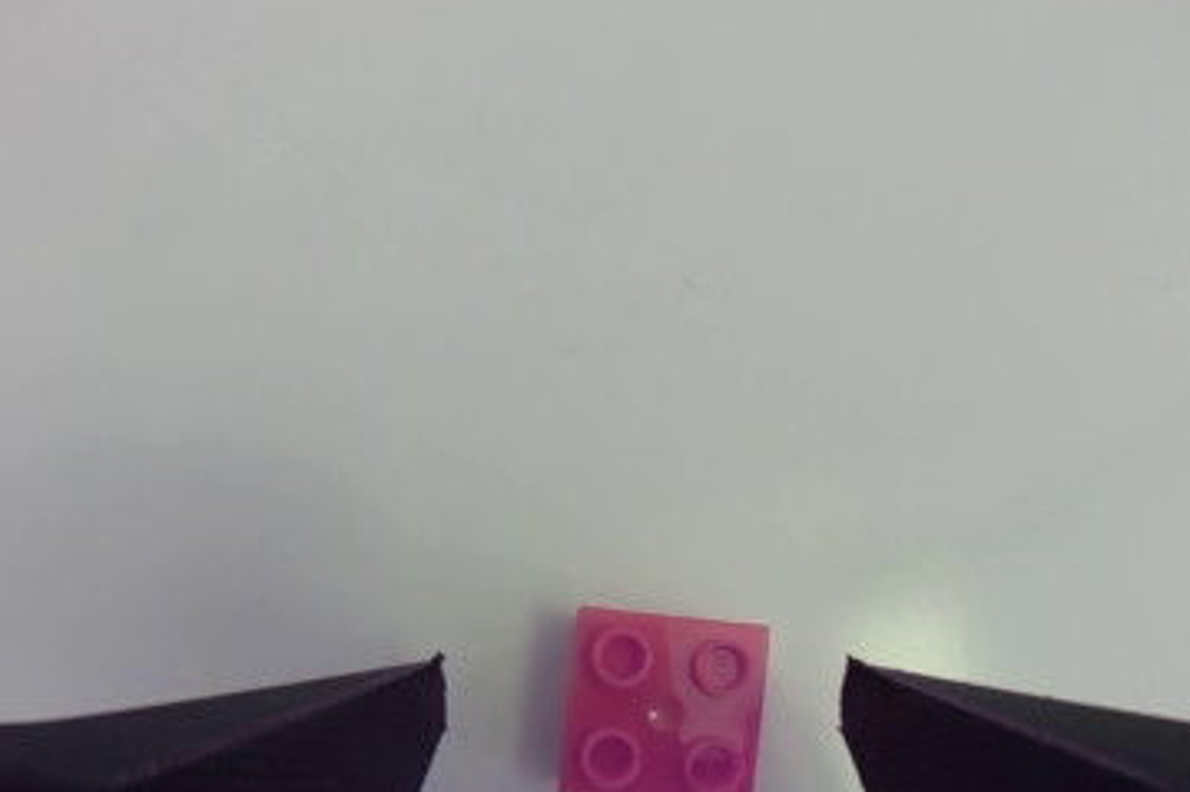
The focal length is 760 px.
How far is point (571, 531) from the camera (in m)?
0.14
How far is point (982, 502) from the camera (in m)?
0.15
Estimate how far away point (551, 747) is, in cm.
13.1
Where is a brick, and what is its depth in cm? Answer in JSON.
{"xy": [667, 714], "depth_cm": 11.4}
